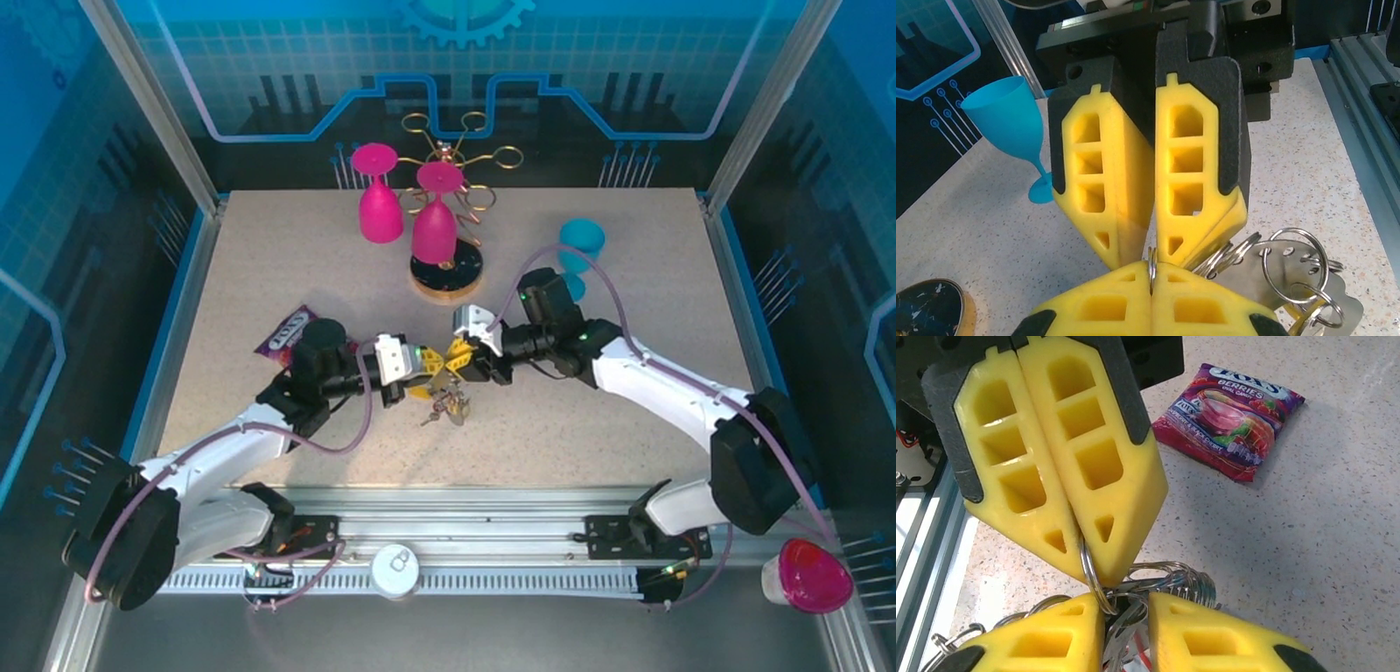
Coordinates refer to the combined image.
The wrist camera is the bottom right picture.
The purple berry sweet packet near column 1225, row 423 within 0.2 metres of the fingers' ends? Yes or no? no
